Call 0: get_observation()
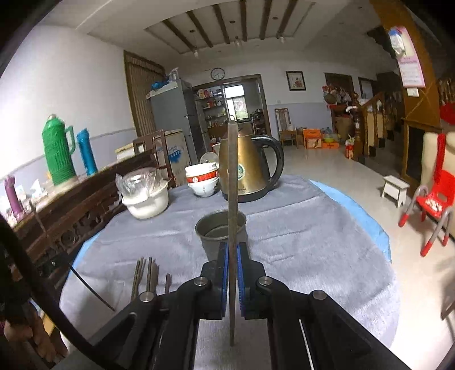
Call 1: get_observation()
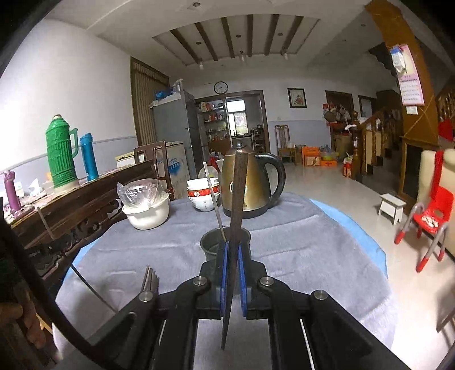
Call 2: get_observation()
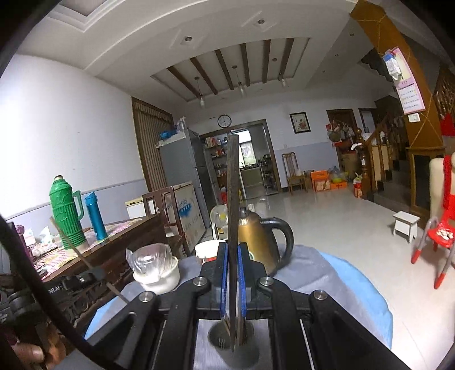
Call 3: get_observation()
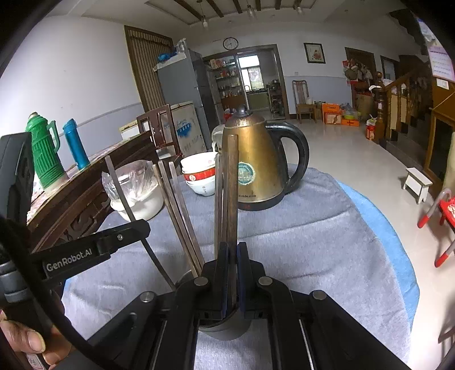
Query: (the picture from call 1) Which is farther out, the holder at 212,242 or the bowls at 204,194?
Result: the bowls
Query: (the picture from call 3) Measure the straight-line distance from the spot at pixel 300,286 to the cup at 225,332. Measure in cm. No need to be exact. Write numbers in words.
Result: fourteen centimetres
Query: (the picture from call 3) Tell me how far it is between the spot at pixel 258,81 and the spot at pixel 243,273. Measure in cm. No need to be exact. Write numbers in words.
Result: four hundred ninety-one centimetres
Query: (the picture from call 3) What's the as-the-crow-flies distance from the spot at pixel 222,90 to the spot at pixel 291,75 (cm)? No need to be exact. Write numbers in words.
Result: one hundred seventy-nine centimetres
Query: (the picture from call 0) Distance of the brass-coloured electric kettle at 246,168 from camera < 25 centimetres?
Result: no
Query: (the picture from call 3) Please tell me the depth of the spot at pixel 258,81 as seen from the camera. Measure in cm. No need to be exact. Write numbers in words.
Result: three hundred seventy-seven centimetres
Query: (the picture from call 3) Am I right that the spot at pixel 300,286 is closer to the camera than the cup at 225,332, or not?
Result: no
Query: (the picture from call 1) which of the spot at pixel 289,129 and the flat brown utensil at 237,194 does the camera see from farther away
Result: the spot at pixel 289,129
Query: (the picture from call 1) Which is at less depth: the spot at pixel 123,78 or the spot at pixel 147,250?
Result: the spot at pixel 147,250
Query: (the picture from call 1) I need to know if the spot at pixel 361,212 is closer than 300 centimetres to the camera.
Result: yes
